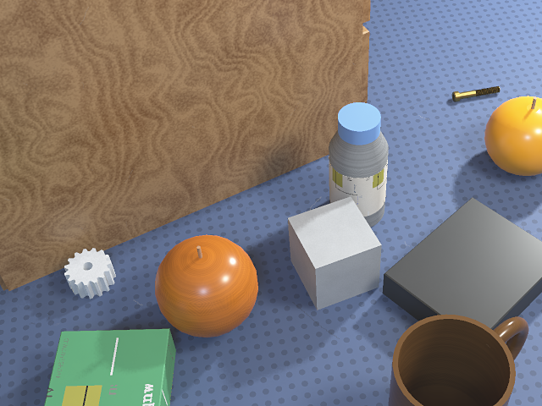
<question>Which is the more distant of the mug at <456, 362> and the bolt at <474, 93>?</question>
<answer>the bolt</answer>
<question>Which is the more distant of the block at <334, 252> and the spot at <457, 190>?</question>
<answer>the spot at <457, 190></answer>
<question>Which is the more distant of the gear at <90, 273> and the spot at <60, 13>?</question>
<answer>the gear at <90, 273></answer>
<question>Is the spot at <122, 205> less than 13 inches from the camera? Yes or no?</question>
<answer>no</answer>
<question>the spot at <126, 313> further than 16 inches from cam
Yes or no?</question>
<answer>yes</answer>
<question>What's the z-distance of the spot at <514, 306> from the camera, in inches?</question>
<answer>around 20.5 inches</answer>
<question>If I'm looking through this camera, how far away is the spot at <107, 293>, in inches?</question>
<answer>around 22.9 inches</answer>
